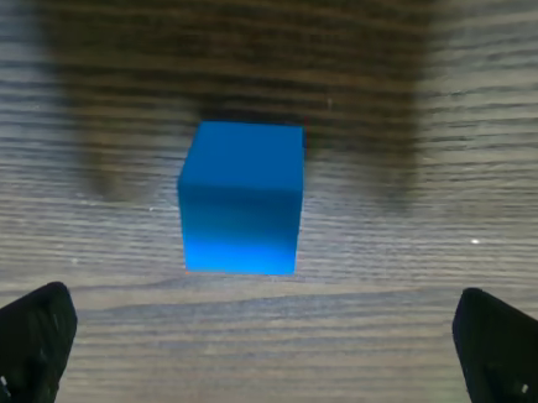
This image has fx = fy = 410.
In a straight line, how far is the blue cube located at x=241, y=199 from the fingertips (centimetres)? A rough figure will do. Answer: 3 cm
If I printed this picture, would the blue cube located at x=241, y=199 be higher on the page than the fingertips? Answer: yes
